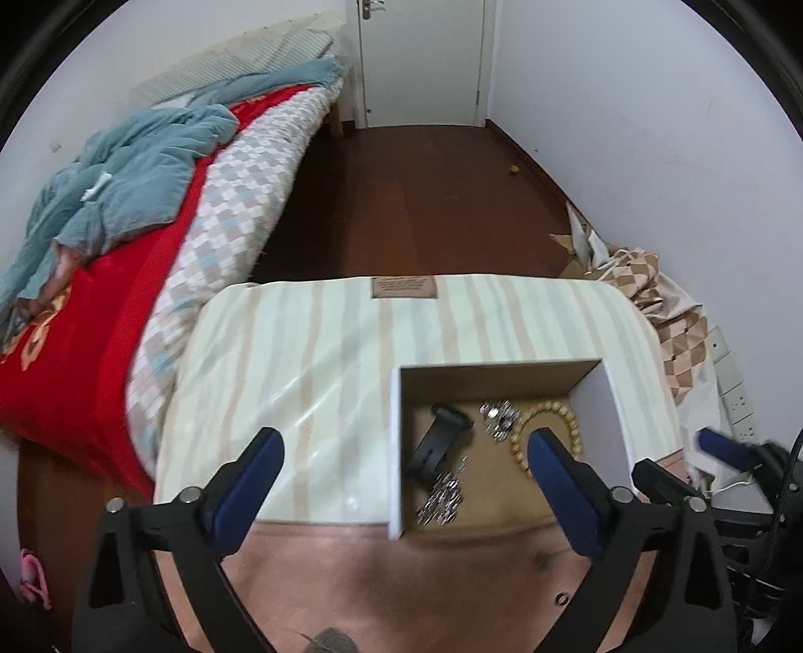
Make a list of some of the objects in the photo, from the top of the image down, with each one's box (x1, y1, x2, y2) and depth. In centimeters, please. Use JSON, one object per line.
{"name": "striped cloth", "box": [155, 275, 682, 523], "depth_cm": 30.2}
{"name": "white cardboard box", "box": [388, 360, 637, 539], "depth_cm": 24.7}
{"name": "beaded bracelet", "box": [510, 400, 582, 478], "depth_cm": 26.7}
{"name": "silver chain", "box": [480, 400, 521, 442], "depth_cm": 27.1}
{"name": "black smartwatch", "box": [406, 403, 473, 488], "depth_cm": 22.2}
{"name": "silver chain", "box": [416, 458, 466, 526], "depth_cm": 22.9}

